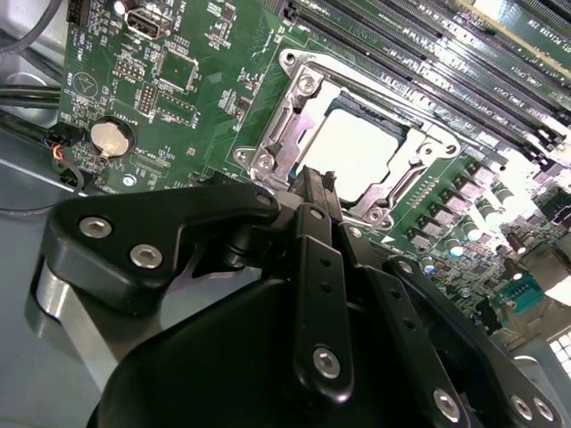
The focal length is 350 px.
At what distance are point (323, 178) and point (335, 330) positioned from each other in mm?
96

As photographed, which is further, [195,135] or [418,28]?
[195,135]

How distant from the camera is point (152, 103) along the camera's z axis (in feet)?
0.585

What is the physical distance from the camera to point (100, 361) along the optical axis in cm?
6.6

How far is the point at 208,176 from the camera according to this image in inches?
7.93

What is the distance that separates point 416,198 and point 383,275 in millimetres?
114

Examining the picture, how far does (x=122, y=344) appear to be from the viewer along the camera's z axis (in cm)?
6.6

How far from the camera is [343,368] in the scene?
0.064 metres

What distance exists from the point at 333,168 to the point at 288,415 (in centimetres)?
13.9

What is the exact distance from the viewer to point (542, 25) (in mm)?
146

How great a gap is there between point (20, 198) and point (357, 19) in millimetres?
188

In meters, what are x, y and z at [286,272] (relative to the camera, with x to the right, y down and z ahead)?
(0.001, 0.016, 0.094)

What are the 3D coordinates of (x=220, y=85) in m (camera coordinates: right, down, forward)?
(-0.031, -0.062, 0.171)

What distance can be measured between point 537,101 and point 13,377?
247 millimetres

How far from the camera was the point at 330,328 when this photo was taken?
7.1 cm

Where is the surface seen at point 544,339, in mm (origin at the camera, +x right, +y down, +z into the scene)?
(159, 78, 213)

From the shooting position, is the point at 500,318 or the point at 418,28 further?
the point at 500,318

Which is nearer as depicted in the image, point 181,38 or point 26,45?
point 26,45

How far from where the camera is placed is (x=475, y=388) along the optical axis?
0.086m

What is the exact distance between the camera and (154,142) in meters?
0.191

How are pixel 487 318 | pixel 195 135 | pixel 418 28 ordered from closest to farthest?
pixel 418 28 → pixel 195 135 → pixel 487 318

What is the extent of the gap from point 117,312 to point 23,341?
0.101 m

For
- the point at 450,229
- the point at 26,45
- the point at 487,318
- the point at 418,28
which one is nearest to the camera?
the point at 26,45
